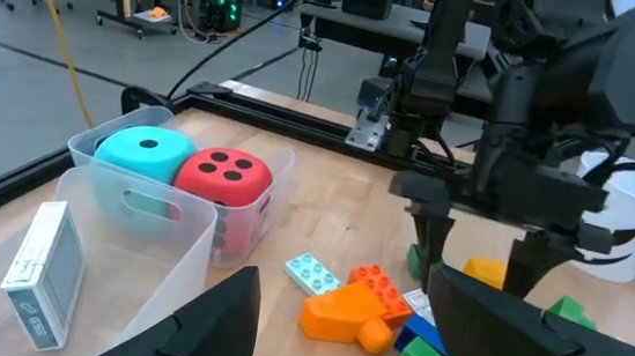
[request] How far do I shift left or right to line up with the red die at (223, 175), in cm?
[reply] 8.7 cm left, roughly.
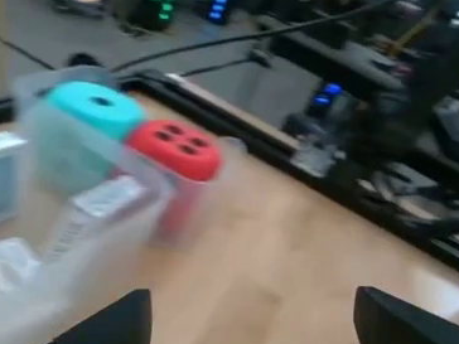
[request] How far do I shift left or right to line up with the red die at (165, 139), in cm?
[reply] 5.3 cm left, roughly.
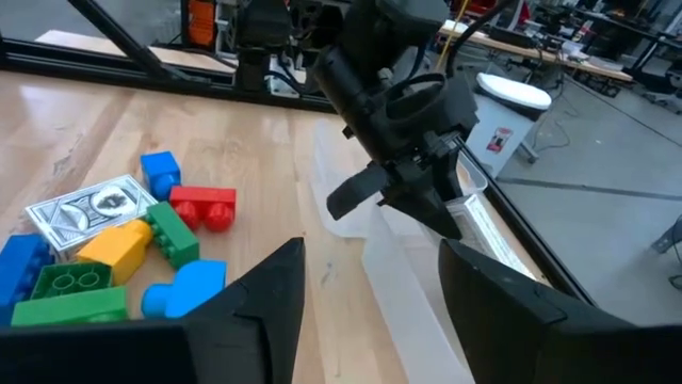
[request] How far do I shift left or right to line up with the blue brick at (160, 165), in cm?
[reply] 20.9 cm left, roughly.
